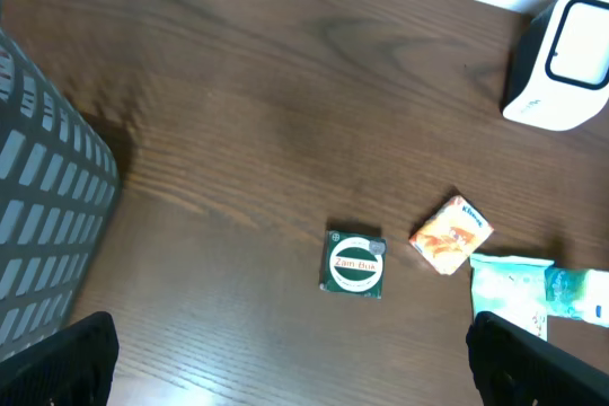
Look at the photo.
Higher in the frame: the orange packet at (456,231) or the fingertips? The orange packet at (456,231).
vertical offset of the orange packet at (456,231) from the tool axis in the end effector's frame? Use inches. 5.0 down
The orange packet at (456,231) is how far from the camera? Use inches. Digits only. 15.3
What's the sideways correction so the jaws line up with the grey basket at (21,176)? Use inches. 6.1 left
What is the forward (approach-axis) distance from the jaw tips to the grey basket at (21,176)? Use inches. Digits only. 5.0
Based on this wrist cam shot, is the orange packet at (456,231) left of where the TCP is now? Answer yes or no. No.
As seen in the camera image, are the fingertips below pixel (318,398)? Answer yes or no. No.
